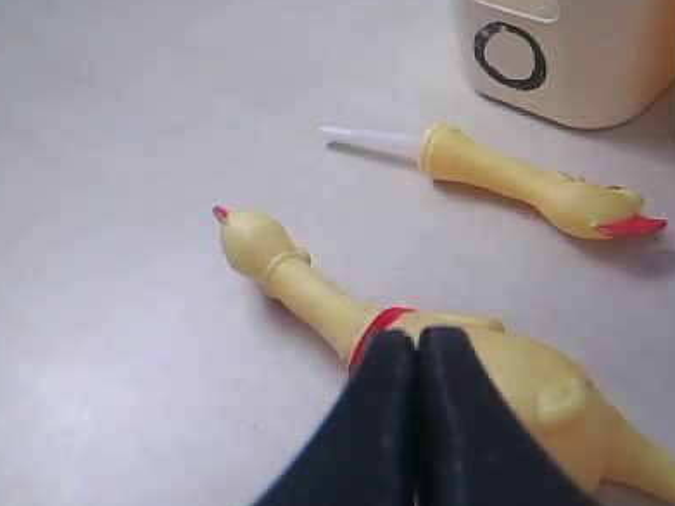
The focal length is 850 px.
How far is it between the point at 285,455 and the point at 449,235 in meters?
0.17

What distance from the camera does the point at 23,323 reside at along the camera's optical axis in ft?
1.86

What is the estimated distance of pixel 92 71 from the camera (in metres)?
0.78

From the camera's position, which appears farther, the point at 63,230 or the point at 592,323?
the point at 63,230

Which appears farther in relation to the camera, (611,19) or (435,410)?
(611,19)

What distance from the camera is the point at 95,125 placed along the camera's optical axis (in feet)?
2.35

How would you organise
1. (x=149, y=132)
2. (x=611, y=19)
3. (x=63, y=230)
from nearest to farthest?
(x=611, y=19) → (x=63, y=230) → (x=149, y=132)

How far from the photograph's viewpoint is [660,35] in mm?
542

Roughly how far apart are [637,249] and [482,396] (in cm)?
44.8

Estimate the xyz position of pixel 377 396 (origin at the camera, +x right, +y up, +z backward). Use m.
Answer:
(0.005, -0.016, -0.097)

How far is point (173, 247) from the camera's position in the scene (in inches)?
23.31

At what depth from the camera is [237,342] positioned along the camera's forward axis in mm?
520

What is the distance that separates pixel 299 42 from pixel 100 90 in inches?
6.98

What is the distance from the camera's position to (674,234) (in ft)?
1.69

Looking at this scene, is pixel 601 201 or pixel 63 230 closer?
pixel 601 201

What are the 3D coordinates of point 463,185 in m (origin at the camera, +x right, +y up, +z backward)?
(0.087, 0.046, -0.581)

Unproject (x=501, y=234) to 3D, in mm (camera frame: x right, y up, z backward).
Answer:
(105, 12, -542)

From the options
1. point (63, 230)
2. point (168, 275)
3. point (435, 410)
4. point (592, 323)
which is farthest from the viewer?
point (63, 230)

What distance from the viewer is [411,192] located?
586 millimetres

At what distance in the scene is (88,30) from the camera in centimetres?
84.4

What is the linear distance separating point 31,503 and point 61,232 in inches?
8.39

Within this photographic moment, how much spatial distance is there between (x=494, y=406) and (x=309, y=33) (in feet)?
2.32

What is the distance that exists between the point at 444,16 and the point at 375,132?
0.19 meters
